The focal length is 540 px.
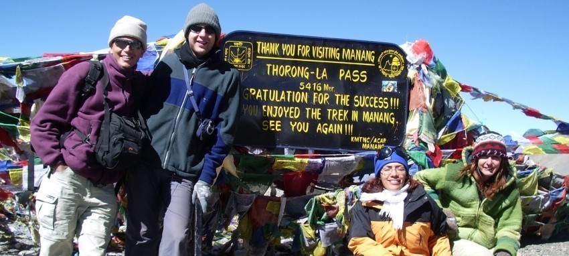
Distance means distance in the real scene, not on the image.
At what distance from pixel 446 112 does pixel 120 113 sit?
3612 millimetres

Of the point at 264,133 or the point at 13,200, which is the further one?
the point at 13,200

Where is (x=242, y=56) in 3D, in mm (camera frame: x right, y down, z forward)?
(-403, -687, 5234)

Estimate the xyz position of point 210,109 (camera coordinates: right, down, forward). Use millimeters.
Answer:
(-542, -135, 3980)

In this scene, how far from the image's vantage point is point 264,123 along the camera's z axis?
530 cm

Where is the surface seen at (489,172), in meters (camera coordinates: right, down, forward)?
(1.59, 0.35, 4.22)

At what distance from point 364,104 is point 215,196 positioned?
1.76m

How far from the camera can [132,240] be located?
3.88 m

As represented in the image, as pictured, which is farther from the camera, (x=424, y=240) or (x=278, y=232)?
(x=278, y=232)

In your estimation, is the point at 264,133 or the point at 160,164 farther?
the point at 264,133

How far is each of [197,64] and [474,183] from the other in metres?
2.37

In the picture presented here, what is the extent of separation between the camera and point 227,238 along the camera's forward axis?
22.3 feet

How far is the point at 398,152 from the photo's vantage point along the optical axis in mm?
4016

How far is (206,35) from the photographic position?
392cm

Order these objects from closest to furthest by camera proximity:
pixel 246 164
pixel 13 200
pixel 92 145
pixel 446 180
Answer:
1. pixel 92 145
2. pixel 446 180
3. pixel 246 164
4. pixel 13 200

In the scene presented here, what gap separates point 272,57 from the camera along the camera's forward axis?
5.31 meters

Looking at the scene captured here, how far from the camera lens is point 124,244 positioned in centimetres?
574

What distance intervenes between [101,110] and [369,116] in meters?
2.84

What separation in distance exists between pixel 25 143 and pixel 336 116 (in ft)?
9.64

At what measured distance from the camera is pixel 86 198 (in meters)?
3.63

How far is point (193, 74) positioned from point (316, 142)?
1869 millimetres

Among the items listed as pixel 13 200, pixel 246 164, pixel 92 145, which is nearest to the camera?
pixel 92 145

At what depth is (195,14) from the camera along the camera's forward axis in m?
3.94
